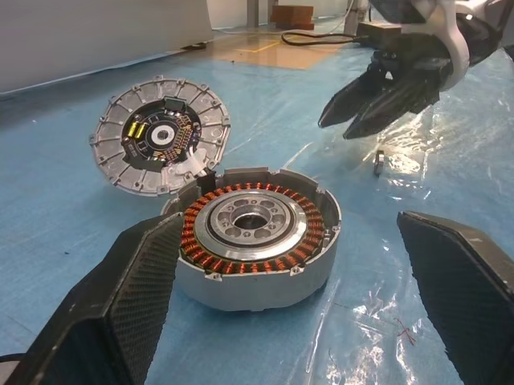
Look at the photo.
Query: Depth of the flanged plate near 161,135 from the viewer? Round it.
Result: 21 cm or so.
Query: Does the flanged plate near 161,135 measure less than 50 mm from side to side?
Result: no
